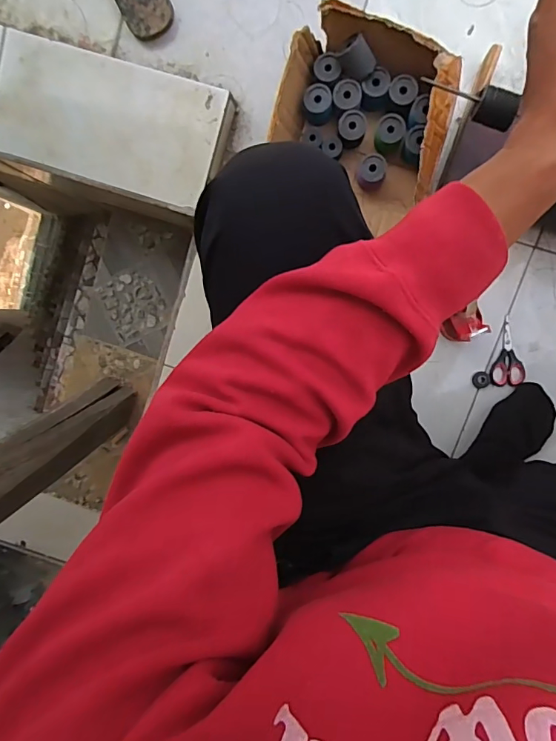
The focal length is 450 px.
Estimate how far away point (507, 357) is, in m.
0.770
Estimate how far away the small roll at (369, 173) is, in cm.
74.4
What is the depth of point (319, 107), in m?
0.707
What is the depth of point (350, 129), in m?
0.712
